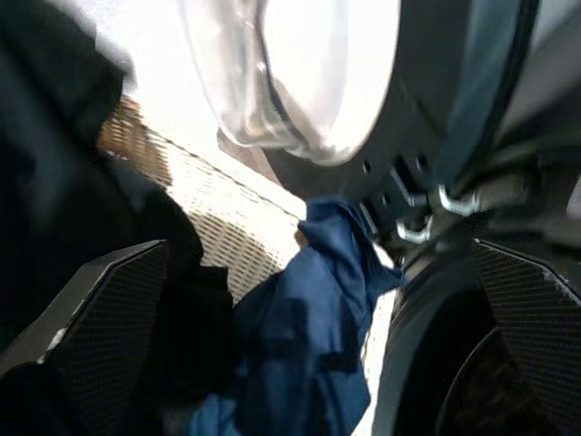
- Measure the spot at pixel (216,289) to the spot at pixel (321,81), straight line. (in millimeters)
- Approx. 178 mm
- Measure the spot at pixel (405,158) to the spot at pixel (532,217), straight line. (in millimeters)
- Approx. 66 mm
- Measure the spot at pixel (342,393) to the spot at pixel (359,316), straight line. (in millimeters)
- Approx. 59 mm
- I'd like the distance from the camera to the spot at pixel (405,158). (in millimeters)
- Approx. 194 mm
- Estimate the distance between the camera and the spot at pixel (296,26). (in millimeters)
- Approx. 215 mm
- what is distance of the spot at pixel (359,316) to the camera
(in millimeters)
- Approx. 287 mm
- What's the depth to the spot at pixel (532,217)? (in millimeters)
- Approx. 156 mm
